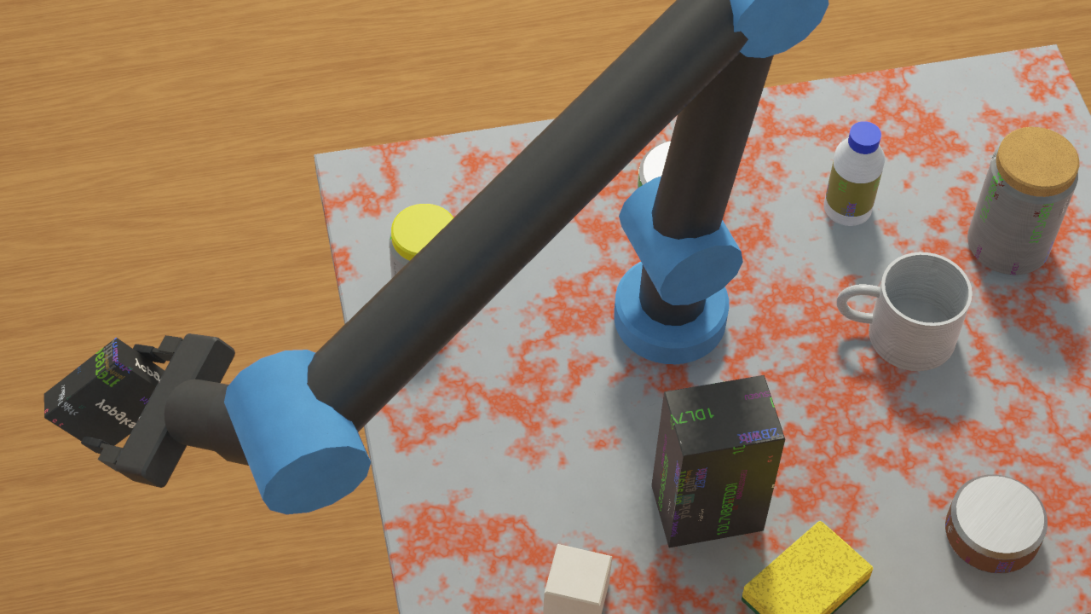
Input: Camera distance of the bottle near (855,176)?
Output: Roughly 1.90 m from the viewpoint.
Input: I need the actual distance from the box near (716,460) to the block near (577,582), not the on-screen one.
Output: My estimate is 0.16 m.
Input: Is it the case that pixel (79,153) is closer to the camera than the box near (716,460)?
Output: No.
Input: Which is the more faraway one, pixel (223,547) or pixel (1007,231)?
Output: My answer is pixel (223,547).
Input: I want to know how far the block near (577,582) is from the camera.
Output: Maybe 1.67 m.
